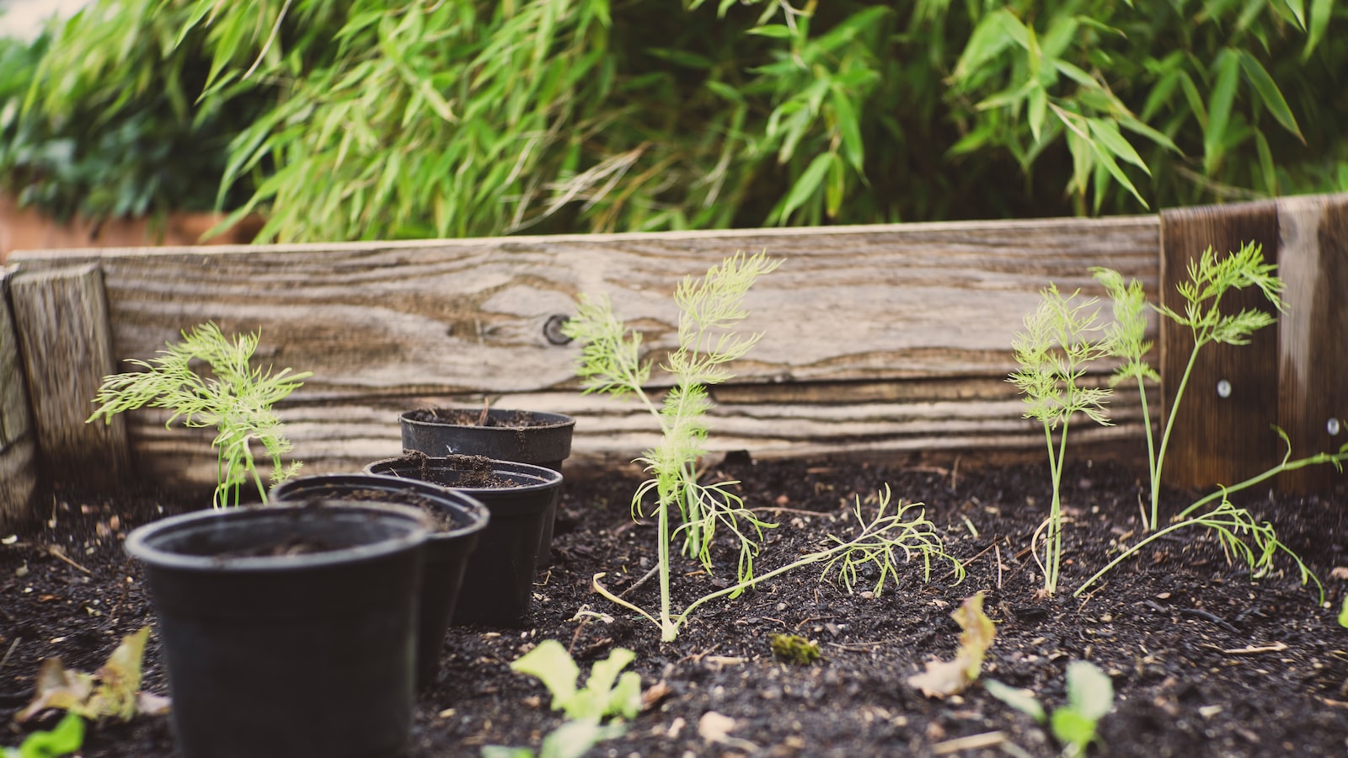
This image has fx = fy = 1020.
* **the plastic pot rim at 274,563 camera distance:** 34 cm
* **lens-to-feathery green foliage at 1126,340 distance:** 58 cm
* **the wooden post at 1217,371 camera distance:** 67 cm
